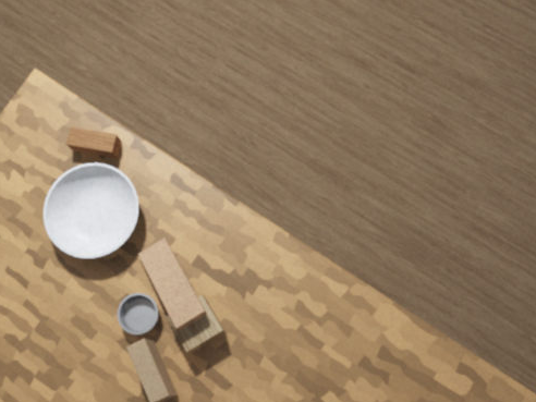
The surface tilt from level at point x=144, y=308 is 0 deg.
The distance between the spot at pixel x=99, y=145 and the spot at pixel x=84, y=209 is 9.0 centimeters.
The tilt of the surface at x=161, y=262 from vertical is 72 deg.
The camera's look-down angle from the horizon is 74 deg.
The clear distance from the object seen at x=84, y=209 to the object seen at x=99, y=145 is 2.0 centimeters.
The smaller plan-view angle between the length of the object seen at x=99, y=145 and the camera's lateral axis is 11 deg.
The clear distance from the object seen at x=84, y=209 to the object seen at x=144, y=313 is 6.1 centimeters.
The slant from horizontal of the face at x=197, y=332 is 0 deg.
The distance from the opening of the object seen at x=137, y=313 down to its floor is 1.4 centimeters.
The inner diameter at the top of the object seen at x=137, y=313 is 4.8 centimeters.
